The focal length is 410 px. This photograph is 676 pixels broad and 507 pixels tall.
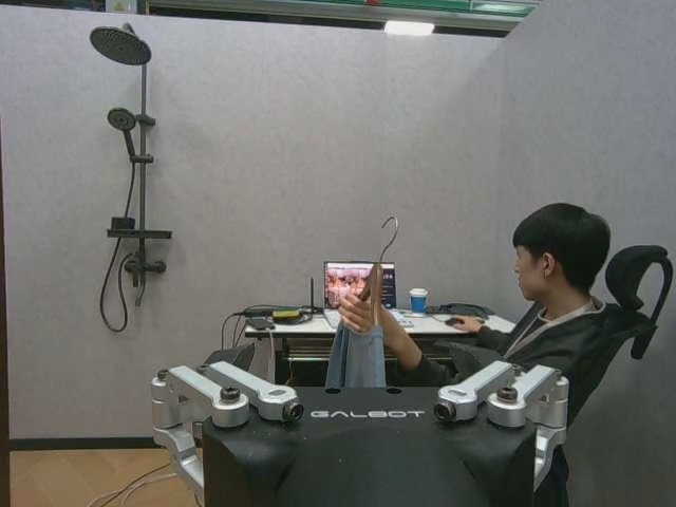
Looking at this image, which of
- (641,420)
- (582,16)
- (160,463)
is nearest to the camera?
(641,420)

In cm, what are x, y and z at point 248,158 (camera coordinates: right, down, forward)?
(-42.1, -48.8, 206.7)

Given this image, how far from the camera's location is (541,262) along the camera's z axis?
3.271 ft

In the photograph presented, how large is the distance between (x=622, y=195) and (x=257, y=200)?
1.521 metres

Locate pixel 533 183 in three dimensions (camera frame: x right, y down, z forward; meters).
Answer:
(0.894, -0.326, 1.829)

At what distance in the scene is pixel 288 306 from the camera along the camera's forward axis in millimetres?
1922

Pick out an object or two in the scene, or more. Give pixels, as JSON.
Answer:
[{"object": "garment", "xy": [358, 360]}]

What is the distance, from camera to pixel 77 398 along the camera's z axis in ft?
6.770

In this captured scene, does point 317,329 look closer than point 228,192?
Yes

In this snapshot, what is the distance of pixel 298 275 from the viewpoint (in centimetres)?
211.4

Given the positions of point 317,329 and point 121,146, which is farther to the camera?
point 121,146

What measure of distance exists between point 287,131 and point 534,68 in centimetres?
117.8

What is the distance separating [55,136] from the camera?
1998 mm

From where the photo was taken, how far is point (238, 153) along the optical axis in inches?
81.18

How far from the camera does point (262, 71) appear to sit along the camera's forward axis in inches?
80.70

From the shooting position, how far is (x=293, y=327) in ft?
5.485

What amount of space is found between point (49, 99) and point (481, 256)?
229.4 cm

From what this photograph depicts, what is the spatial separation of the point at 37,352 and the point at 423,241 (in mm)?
2019
